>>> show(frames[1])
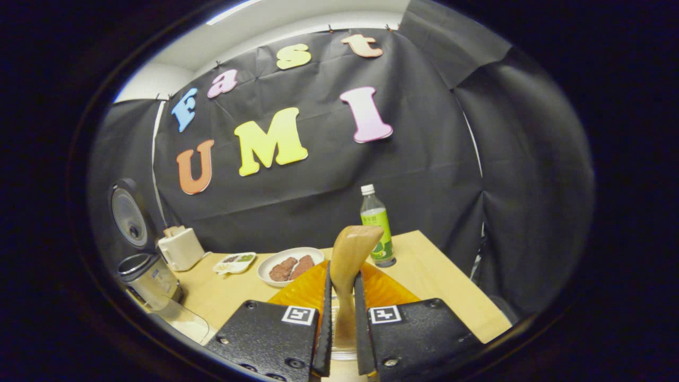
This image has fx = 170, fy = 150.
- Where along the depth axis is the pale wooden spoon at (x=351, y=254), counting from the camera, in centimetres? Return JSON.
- {"result_cm": 9.7}
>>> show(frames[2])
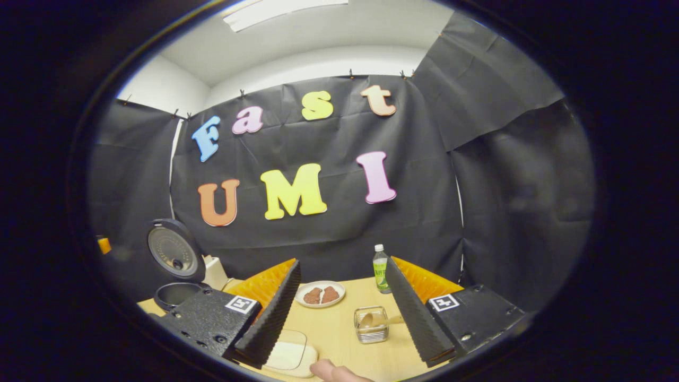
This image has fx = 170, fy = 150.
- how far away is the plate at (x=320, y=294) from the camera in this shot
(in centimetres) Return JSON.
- {"result_cm": 55.8}
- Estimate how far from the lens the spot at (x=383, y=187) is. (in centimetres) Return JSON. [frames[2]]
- {"result_cm": 85.0}
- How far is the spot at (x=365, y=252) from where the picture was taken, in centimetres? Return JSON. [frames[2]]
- {"result_cm": 84.1}
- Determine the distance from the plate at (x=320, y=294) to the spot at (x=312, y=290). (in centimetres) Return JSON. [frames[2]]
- {"result_cm": 4.7}
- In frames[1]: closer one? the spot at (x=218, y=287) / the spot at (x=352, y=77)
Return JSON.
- {"result": "spot at (x=218, y=287)"}
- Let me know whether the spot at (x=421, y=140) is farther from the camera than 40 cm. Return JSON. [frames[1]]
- {"result": true}
